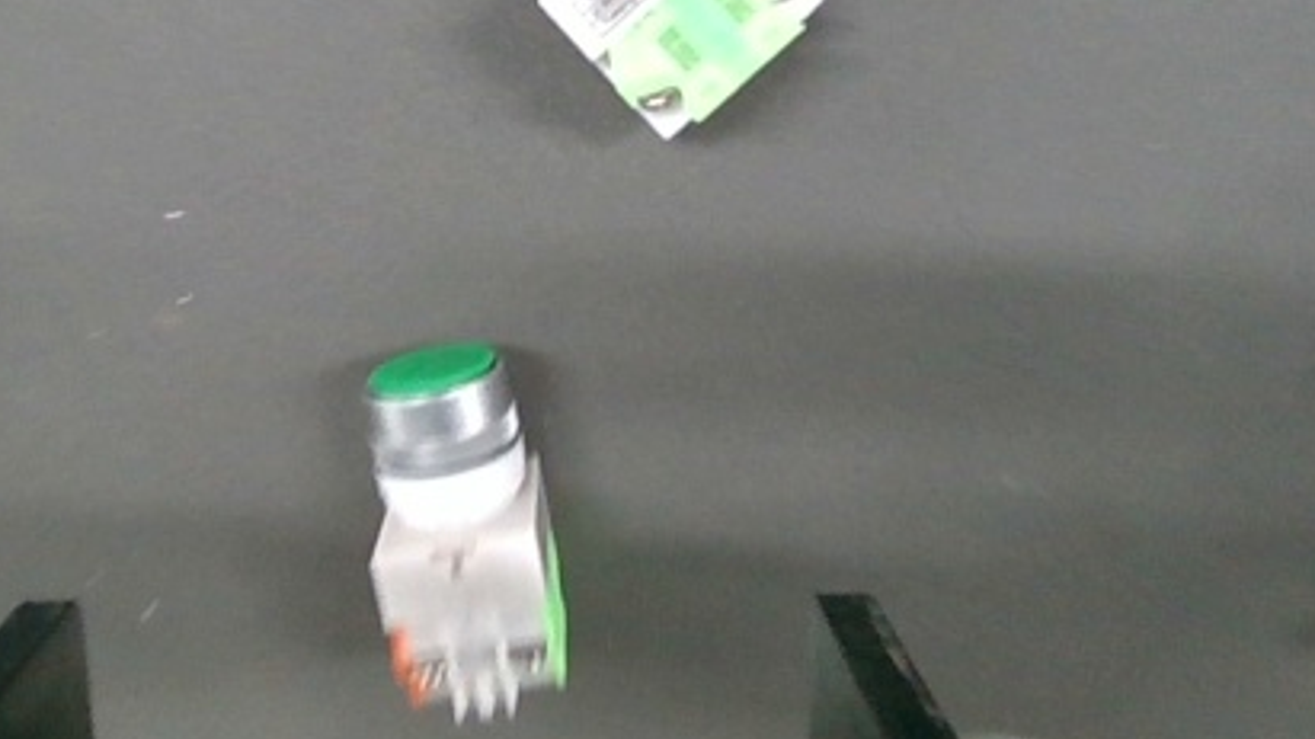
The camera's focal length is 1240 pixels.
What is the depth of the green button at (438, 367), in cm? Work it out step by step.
Real size ≈ 2.5 cm
Opposite edges: (369, 391), (493, 350)
Apparent size = √((493 - 369)² + (391 - 350)²) = 131 px
Distance = focal length × real size / apparent size = 1240 × 2.5 / 131 = 23.7 cm
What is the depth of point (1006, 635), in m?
0.260
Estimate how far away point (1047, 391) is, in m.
0.249
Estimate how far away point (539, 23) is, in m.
0.236
